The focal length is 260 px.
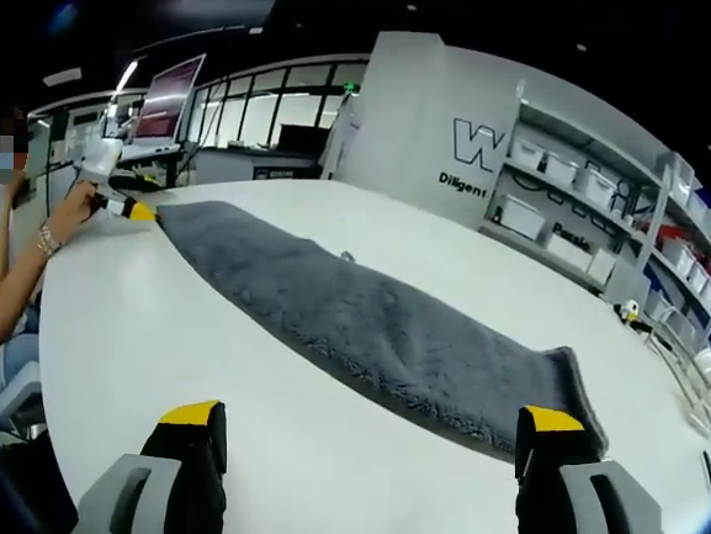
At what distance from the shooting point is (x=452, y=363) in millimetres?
222

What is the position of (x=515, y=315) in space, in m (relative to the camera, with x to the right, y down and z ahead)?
(0.258, 0.073, 0.359)

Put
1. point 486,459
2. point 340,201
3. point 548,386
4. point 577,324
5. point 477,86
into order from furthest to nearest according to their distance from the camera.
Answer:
1. point 477,86
2. point 340,201
3. point 577,324
4. point 548,386
5. point 486,459

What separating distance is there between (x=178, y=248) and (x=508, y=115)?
286.4cm

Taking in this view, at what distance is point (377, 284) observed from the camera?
319 mm

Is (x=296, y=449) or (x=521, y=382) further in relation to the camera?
(x=521, y=382)

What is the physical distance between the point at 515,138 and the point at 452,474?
233.3cm

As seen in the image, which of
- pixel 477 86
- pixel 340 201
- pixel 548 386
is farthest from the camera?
pixel 477 86

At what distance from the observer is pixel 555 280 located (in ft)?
2.23

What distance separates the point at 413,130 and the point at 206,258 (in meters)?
2.72

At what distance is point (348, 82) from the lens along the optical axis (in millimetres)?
3205

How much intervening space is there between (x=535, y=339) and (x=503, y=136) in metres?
2.57

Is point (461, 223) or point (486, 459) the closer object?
point (486, 459)

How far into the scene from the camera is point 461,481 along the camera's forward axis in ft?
0.38

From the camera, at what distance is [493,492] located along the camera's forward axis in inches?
4.18

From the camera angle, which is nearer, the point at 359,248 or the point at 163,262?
the point at 163,262

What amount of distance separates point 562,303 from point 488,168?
221.2 cm

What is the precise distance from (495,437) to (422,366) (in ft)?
0.30

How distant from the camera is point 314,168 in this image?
2.74m

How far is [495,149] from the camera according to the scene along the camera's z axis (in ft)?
7.04

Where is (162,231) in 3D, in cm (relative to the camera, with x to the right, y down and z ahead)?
(-31.9, -6.7, 34.2)

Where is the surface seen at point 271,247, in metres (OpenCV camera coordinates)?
(-0.118, -0.029, 0.355)

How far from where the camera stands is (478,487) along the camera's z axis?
11.1cm
